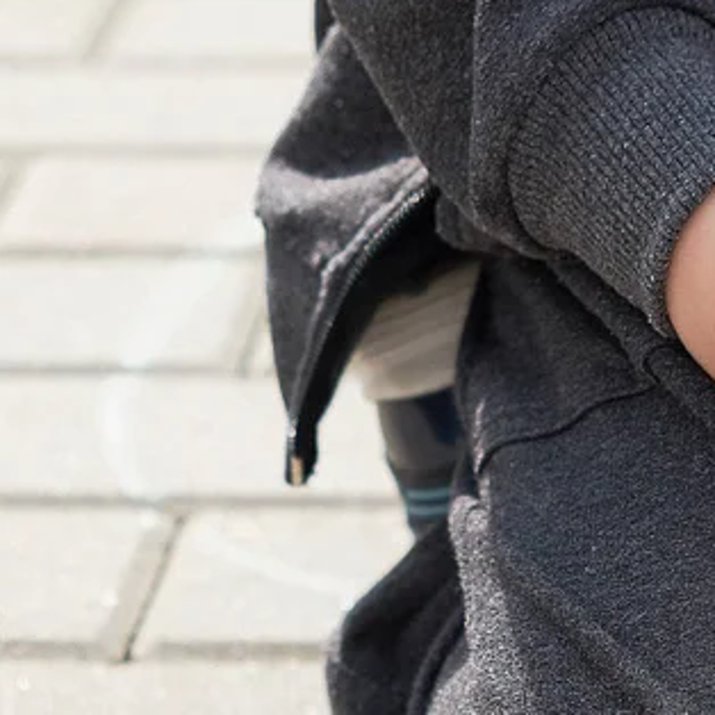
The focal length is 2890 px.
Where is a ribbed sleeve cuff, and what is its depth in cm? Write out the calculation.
Location: (634, 146)
Endpoints: (579, 258), (697, 17)
Apparent size = √((697 - 579)² + (258 - 17)²) = 268 px
Real size ≈ 5.8 cm
Depth = focal length × real size / apparent size = 2890 × 5.8 / 268 = 62.5 cm
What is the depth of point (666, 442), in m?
0.64
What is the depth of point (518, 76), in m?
0.63
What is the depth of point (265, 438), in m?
0.91
